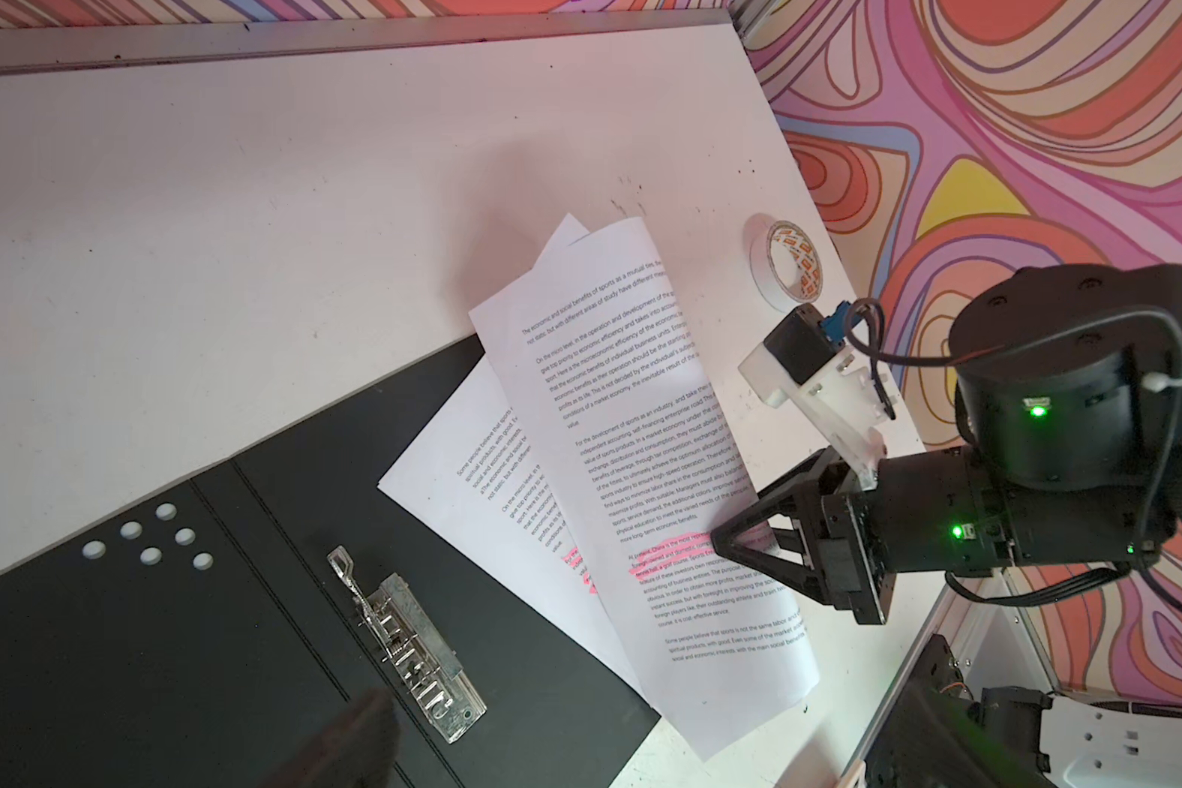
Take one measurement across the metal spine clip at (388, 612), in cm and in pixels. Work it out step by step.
Real size ≈ 13.2 cm
Opposite edges: (342, 546), (468, 727)
Size in the image = √((468 − 342)² + (727 − 546)²) = 221 px
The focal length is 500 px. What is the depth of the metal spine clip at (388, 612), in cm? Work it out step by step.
Distance from the camera = focal length × real size ÷ size in the image = 500 × 13.2 ÷ 221 = 29.9 cm
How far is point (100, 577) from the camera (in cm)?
24.6
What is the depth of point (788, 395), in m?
0.275
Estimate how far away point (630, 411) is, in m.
0.332
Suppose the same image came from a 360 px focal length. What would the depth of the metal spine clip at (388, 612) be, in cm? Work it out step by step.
Distance from the camera = focal length × real size ÷ size in the image = 360 × 13.2 ÷ 221 = 21.5 cm
